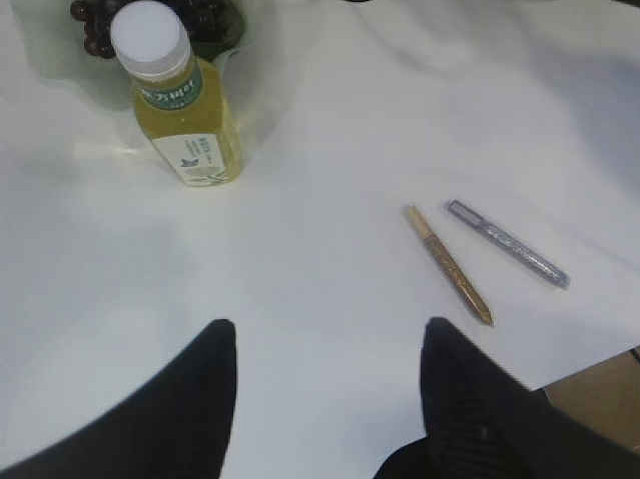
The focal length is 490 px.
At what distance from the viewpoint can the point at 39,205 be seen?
450 mm

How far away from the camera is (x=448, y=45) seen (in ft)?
1.65

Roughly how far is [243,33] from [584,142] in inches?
13.68

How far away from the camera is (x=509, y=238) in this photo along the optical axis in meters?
0.46

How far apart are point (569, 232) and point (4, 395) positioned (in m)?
0.52

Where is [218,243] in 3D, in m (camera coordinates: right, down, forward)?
(-0.093, 0.004, 0.453)

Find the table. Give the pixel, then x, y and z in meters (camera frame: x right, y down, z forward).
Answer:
[321, 149], at (0.001, -0.087, 0.474)

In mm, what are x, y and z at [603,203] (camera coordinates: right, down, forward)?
(275, -35, 480)

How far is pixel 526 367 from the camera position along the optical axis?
44.9 centimetres

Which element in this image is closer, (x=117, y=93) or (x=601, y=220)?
(x=117, y=93)

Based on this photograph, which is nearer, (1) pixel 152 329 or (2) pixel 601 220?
(1) pixel 152 329

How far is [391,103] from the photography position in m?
0.49

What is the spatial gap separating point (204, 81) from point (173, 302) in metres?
0.21

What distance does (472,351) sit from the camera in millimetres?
102

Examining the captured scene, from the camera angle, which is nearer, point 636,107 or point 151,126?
point 151,126

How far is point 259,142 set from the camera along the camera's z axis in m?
0.47

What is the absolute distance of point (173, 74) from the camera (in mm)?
282

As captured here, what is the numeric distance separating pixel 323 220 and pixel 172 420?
38.9 centimetres
